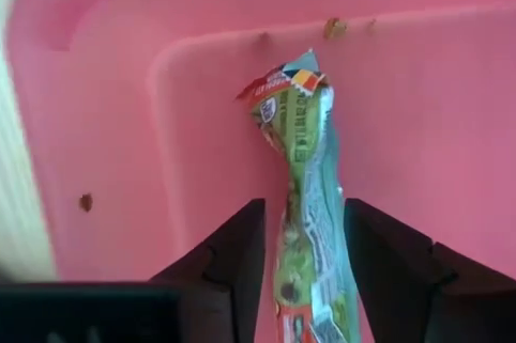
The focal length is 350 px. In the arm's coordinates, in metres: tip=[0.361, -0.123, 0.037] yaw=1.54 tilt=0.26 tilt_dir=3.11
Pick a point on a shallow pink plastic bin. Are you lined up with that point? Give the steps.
Shallow pink plastic bin: pixel (469, 63)
Where the gripper would land: (303, 205)
Offset right in the picture ≈ 0.069 m
Offset up in the picture ≈ 0.052 m
Picture right, in the arm's axes = (cos(yaw), sin(yaw)) = (cos(1.54), sin(1.54)) = (0.031, 1.000)
Picture up, in the arm's axes = (-sin(yaw), cos(yaw)) = (-1.000, 0.031)
Move = offset right * picture right + offset up * picture up = 0.069 * (0.031, 1.000) + 0.052 * (-1.000, 0.031) = (-0.050, 0.071) m
Goal = tip + move = (0.361, -0.123) + (-0.050, 0.071) = (0.311, -0.052) m
Distance to move = sqrt((-0.050)^2 + 0.071^2) = 0.087 m
Lined up (within 0.02 m)? 0.087 >= 0.02, so no
